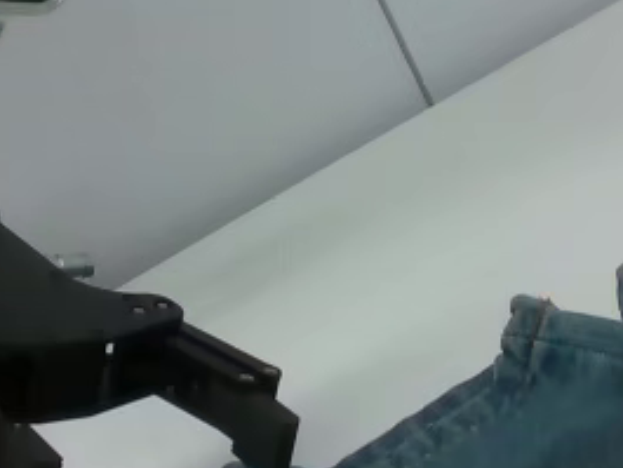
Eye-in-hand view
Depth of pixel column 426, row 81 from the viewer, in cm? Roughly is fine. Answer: About 91 centimetres
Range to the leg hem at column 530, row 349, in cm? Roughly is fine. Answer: About 54 centimetres
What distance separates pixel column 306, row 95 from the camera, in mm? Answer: About 886 millimetres
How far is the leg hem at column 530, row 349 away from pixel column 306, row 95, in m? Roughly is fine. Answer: About 0.38 metres
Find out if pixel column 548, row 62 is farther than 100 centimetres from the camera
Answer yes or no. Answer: No
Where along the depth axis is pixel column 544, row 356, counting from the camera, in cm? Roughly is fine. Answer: About 53 centimetres
